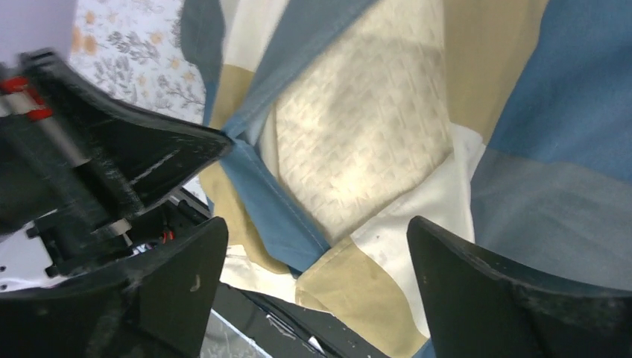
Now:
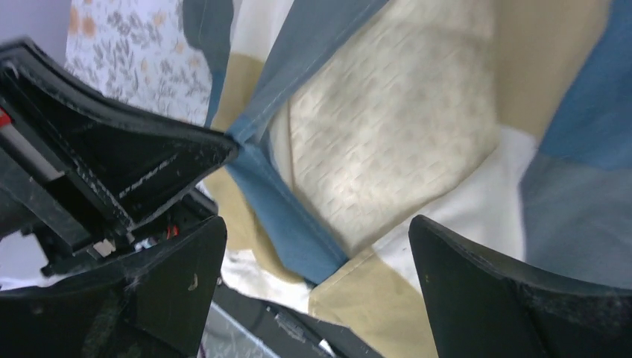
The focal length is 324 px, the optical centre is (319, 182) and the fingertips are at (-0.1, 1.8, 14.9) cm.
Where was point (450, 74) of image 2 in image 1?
[414, 82]
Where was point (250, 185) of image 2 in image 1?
[241, 178]
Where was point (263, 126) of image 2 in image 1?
[253, 125]
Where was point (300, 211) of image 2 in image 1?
[286, 202]
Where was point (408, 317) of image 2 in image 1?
[381, 300]
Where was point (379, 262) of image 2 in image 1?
[356, 249]
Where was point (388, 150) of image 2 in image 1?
[363, 150]
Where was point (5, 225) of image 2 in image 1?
[30, 209]
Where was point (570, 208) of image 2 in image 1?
[518, 197]
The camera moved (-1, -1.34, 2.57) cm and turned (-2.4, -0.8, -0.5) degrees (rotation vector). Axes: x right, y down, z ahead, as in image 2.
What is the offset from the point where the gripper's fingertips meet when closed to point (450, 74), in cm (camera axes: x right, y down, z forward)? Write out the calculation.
In image 1: (414, 82)
Lens distortion: small
Without the rotation = (414, 82) rotated by (2.4, 0.8, 0.5) degrees = (421, 67)
Disparity in x = 421 − 450 = -29 px
Pixels from centre = 421 − 319 = 102 px
Depth = (focal length × move right − pixels from centre × move ahead) / disparity = (324 × (-1) − 102 × 2.57) / (-29) = (-324 − 262.14) / (-29) = -586.14 / (-29) = 20.2 cm
Right of the camera = (x − centre x) × depth / focal length = (450 − 319) × 20.2 / 324 = 8.2 cm
Down from the camera = (y − centre y) × depth / focal length = (74 − 182) × 20.2 / 324 = -6.7 cm
From the fingertips = (right, down, depth) − fingertips = (8.2, -6.7, 20.2) − (-0.1, 1.8, 14.9) = (8.3, -8.5, 5.3) cm
Between the fingers? no
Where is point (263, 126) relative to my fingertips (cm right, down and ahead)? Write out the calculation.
In image 1: (253, 125)
Lens distortion: small, but the point shifts too little to triangulate reliably
Depth by eye ≈ 21.1 cm
Right of the camera = (x − centre x) × depth / focal length = (263 − 319) × 21.1 / 324 = -3.6 cm
Down from the camera = (y − centre y) × depth / focal length = (126 − 182) × 21.1 / 324 = -3.6 cm
From the fingertips = (right, down, depth) − fingertips = (-3.6, -3.6, 21.1) − (-0.1, 1.8, 14.9) = (-3.5, -5.4, 6.2) cm
Between the fingers? no
